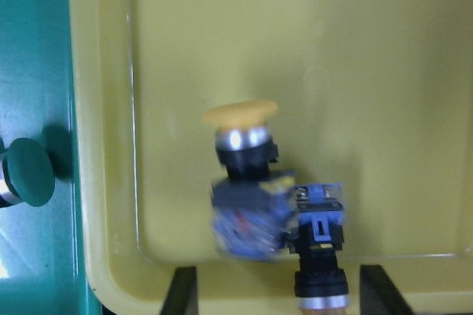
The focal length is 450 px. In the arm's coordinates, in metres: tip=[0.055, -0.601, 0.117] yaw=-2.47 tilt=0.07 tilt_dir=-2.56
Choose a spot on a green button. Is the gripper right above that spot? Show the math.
Green button: pixel (29, 167)
Where the gripper would land: (261, 233)
Gap right in the image ≈ -0.120 m
Gap up in the image ≈ 0.030 m
Image right, in the arm's axes = (cos(yaw), sin(yaw)) = (cos(-2.47), sin(-2.47)) = (-0.783, -0.622)
Image up, in the arm's axes = (-sin(yaw), cos(yaw)) = (0.622, -0.783)
Move = gap right × image right + gap up × image up = -0.120 × (-0.783, -0.622) + 0.030 × (0.622, -0.783) = (0.113, 0.051) m
Target = tip + move = (0.055, -0.601) + (0.113, 0.051) = (0.168, -0.550) m
Distance to move = √(0.113² + 0.051²) = 0.124 m
Lined up (within 0.02 m)? 0.124 ≥ 0.02, so no
